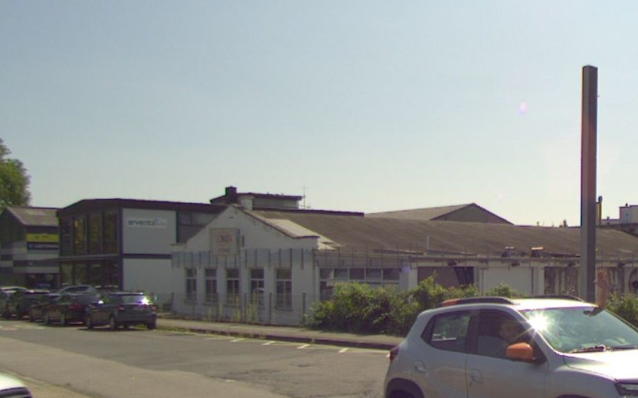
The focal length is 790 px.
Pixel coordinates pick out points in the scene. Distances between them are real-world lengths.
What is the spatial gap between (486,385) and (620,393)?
1.50 metres

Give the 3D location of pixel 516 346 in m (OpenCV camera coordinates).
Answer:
(1.56, 1.12, 6.08)

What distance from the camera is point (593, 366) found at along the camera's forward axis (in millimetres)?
5539

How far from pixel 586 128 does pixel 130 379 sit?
35.7 feet

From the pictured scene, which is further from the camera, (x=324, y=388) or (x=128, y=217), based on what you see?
(x=128, y=217)

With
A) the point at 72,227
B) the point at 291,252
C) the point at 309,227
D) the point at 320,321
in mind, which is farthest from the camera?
the point at 72,227

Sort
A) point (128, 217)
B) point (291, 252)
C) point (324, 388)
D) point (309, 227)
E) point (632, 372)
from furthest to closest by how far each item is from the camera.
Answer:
point (128, 217) → point (309, 227) → point (291, 252) → point (324, 388) → point (632, 372)

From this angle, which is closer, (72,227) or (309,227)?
(309,227)

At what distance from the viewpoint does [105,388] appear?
44.5 ft

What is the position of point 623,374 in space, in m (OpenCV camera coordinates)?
(2.18, 1.20, 5.32)

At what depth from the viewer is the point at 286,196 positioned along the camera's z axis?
7225cm

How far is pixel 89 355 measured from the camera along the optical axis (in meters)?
19.6

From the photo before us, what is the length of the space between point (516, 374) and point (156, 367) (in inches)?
451

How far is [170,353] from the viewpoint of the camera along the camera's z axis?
63.9 feet

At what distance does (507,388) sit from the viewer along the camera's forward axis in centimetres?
629

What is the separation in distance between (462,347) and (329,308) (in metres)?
19.4

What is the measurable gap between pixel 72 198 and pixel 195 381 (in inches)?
2314

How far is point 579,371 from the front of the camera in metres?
5.60

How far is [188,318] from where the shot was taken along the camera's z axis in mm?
34141

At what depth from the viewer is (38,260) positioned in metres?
85.6

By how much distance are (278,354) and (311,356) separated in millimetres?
1135

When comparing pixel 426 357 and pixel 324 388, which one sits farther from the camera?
pixel 324 388

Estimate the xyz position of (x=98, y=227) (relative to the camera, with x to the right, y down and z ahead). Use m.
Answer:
(-16.34, 2.30, 64.02)
